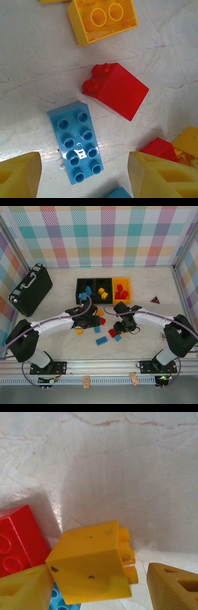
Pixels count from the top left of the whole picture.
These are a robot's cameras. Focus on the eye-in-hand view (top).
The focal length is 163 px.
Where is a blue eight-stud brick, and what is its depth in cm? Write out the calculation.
Location: (77, 142)
Endpoints: (66, 105), (89, 176)
Span in the image = sqrt((89 - 66)**2 + (176 - 105)**2) = 75 px
True span ~ 6.4 cm
Depth = focal length * true span / span in the image = 163 * 6.4 / 75 = 13.9 cm
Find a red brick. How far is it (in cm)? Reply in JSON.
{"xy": [118, 90], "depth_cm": 12.4}
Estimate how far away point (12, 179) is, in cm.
6.2
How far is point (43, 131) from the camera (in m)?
0.140
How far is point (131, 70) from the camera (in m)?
0.162
